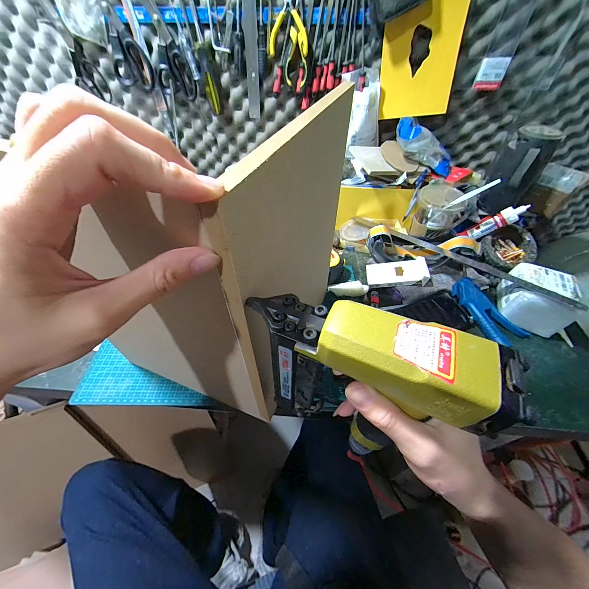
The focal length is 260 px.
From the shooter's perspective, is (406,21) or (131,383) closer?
(131,383)

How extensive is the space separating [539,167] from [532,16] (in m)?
0.261

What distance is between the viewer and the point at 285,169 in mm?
376

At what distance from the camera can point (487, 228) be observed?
54.5 centimetres

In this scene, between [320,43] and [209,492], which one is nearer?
[320,43]

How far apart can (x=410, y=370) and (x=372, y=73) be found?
0.651 meters

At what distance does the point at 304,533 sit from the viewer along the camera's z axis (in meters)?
0.476

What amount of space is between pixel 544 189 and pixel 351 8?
0.498 metres

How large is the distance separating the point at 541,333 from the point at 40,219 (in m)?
0.651

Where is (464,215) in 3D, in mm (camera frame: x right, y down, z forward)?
(345, -161, 537)

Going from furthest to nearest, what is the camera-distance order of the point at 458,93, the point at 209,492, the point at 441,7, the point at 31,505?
1. the point at 209,492
2. the point at 31,505
3. the point at 458,93
4. the point at 441,7

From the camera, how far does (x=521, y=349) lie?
0.445m

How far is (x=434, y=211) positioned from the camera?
54.0 centimetres

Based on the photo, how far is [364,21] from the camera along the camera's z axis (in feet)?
1.628

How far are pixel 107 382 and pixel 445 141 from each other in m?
0.852

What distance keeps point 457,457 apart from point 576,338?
1.612ft

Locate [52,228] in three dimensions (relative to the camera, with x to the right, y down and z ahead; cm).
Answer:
(-8.9, -2.4, 9.7)

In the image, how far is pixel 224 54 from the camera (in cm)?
54.6

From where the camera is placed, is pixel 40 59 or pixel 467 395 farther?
pixel 40 59

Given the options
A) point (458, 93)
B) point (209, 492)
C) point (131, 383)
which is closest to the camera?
point (131, 383)

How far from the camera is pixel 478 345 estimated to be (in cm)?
13.6

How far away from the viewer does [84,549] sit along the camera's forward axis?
402 millimetres

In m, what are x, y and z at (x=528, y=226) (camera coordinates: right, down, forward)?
(0.502, -0.145, 0.565)
